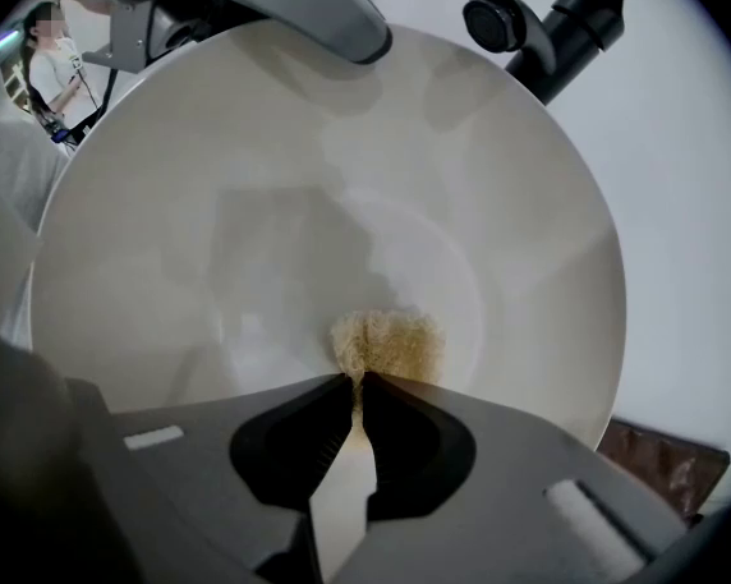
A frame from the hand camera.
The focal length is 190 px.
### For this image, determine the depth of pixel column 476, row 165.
Relative to the camera, pixel column 476, row 165 sits at a depth of 0.10 m.

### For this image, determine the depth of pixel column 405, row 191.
Relative to the camera, pixel column 405, row 191 sits at a depth of 0.10 m.

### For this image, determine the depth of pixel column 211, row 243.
Relative to the camera, pixel column 211, row 243 sits at a depth of 0.10 m.

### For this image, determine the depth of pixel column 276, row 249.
Relative to the camera, pixel column 276, row 249 sits at a depth of 0.11 m.

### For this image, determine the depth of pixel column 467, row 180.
Relative to the camera, pixel column 467, row 180 sits at a depth of 0.10 m.

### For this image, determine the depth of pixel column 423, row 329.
Relative to the camera, pixel column 423, row 329 sits at a depth of 0.12 m.

